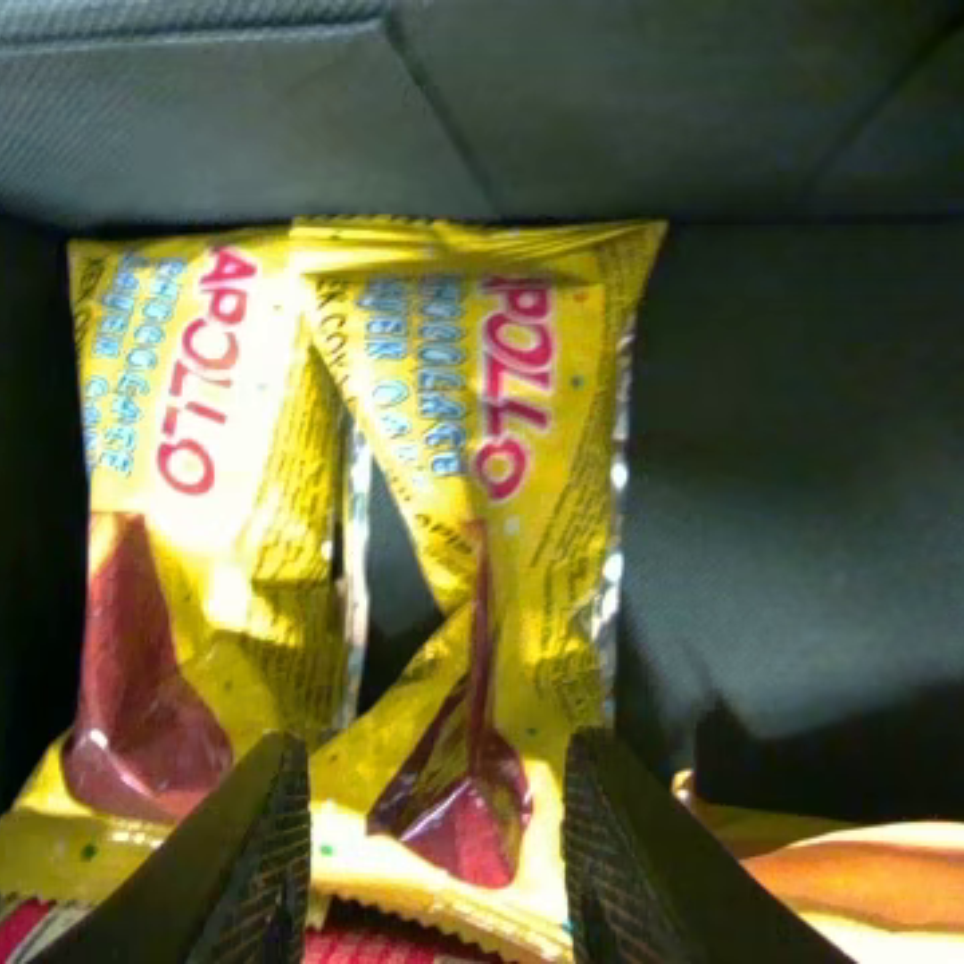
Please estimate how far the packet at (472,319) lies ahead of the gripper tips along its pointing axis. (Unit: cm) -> 3.9 centimetres
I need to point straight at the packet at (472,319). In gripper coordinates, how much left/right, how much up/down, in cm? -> 0.6 centimetres to the right; 4.3 centimetres up
